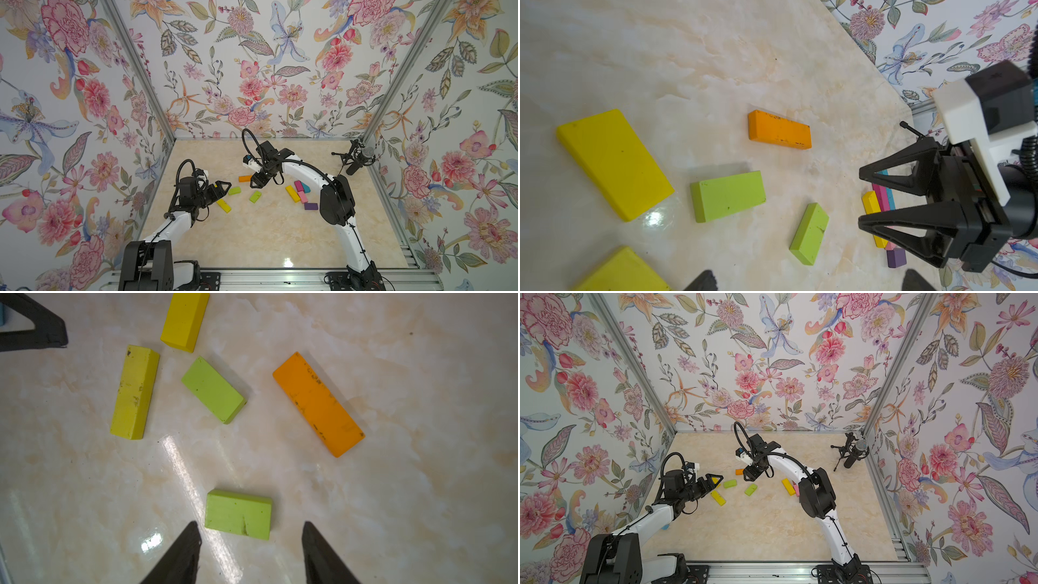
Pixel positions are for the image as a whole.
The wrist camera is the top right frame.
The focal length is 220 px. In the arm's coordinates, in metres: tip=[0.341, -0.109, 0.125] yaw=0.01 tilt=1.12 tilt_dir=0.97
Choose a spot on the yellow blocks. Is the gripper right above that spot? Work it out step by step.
Yellow blocks: at (614, 163)
Going straight down, the gripper lands at: (693, 268)
Gap right in the picture ≈ -0.063 m
Gap up in the picture ≈ 0.058 m
Picture right, in the arm's axes = (cos(yaw), sin(yaw)) = (cos(0.01), sin(0.01)) = (1.000, 0.010)
Picture up, in the arm's axes = (-sin(yaw), cos(yaw)) = (-0.010, 1.000)
Move = gap right × picture right + gap up × picture up = -0.063 × (1.000, 0.010) + 0.058 × (-0.010, 1.000) = (-0.064, 0.057) m
New position = tip + move = (0.341, -0.109) + (-0.064, 0.057) = (0.277, -0.052) m
Distance to move = √((-0.064)² + 0.057²) = 0.086 m
Lined up (within 0.02 m)? 0.086 ≥ 0.02, so no
